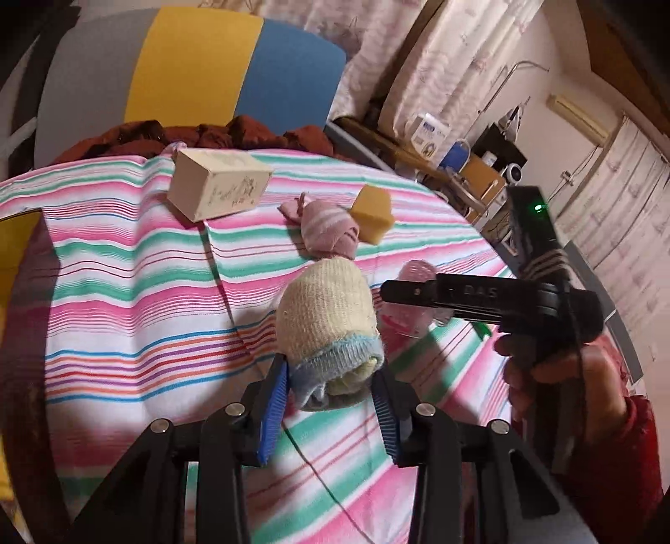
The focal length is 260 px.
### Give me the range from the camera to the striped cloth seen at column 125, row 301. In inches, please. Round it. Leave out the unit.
6

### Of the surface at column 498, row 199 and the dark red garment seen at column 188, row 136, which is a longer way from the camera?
surface at column 498, row 199

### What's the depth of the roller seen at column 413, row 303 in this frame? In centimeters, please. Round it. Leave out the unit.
19

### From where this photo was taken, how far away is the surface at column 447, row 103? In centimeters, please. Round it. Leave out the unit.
112

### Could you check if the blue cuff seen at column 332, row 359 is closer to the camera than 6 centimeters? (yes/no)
No.

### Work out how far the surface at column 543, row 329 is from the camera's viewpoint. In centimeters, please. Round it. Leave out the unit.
11

